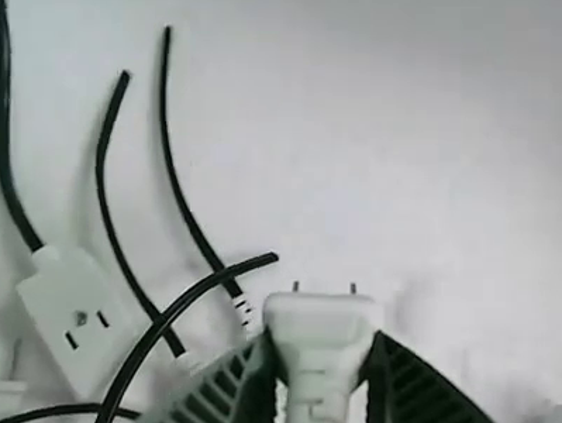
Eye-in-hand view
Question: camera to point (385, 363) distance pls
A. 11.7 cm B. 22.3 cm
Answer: A

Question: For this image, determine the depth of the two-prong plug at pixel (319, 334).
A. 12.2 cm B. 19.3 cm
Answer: A

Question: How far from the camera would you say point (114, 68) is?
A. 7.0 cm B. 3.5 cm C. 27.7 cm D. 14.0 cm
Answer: C

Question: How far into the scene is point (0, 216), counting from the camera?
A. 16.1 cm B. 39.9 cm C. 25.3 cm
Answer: C

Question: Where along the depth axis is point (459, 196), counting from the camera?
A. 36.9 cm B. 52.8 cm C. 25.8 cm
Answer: C

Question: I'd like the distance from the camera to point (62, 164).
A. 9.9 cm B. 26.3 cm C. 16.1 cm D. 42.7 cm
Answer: B

